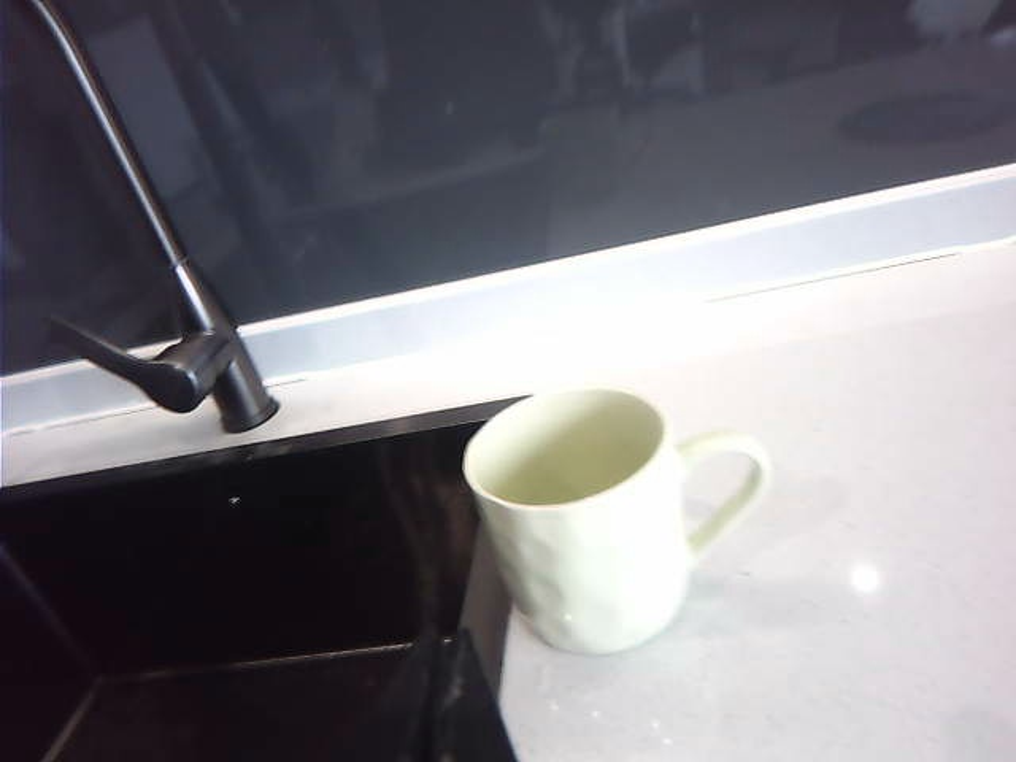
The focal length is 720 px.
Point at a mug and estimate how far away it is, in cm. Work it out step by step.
Position in the image: (577, 475)
Edges: (487, 422), (690, 569)
Span in pixels = √((690 − 487)² + (569 − 422)²) = 251 px
Physical span ≈ 11.3 cm
Depth = focal length × physical span ÷ span in pixels = 720 × 11.3 ÷ 251 = 32.4 cm
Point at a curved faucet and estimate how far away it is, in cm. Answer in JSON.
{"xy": [210, 361], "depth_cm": 55.1}
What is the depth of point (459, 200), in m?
0.589
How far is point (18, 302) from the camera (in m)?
0.655
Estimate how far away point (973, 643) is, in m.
0.284
